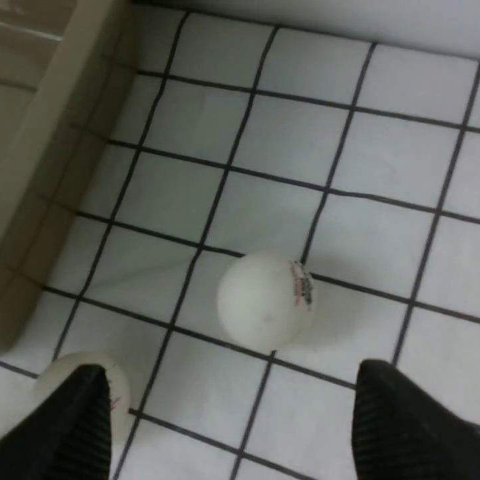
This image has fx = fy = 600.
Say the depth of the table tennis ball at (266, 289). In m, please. I'd estimate 0.226 m.
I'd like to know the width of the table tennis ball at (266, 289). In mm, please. Looks like 38 mm.
